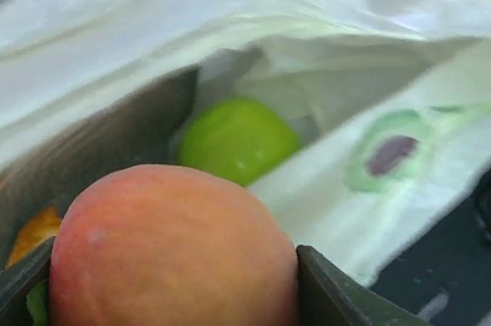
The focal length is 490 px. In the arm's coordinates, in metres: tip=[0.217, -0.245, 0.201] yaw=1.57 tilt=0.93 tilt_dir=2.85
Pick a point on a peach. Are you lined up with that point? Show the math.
Peach: at (173, 287)
Going straight down, the gripper lands at: (186, 251)
Offset right in the image ~ -0.017 m
Offset up in the image ~ -0.002 m
Image right, in the arm's axes = (cos(yaw), sin(yaw)) = (cos(1.57), sin(1.57)) = (0.001, 1.000)
Image up, in the arm's axes = (-sin(yaw), cos(yaw)) = (-1.000, 0.001)
Move = offset right * image right + offset up * image up = -0.017 * (0.001, 1.000) + (-0.002) * (-1.000, 0.001) = (0.002, -0.017) m
Target = tip + move = (0.217, -0.245) + (0.002, -0.017) = (0.219, -0.262) m
Distance to move = sqrt(0.002**2 + (-0.017)**2) = 0.017 m
Lined up (within 0.02 m)? 0.017 < 0.02, so yes
